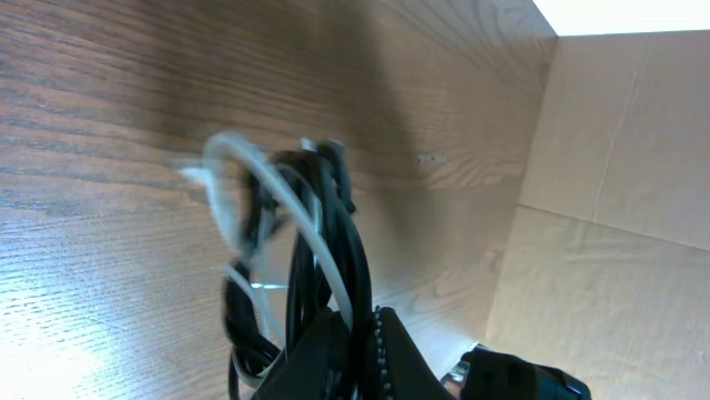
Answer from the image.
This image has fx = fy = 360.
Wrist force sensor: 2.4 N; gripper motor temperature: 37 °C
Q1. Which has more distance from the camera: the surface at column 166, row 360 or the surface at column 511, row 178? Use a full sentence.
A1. Out of the surface at column 511, row 178 and the surface at column 166, row 360, the one further from the camera is the surface at column 511, row 178.

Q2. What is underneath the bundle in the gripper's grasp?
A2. A brown wood-grain surface is underneath the bundle.

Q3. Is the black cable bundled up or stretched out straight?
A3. Bundled up

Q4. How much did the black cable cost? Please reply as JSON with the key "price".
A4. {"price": "can't tell from the photo"}

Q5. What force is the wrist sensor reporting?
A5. 2.4 N

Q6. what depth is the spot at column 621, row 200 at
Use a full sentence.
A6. The photo places the spot at column 621, row 200 at a depth of 78.5 cm.

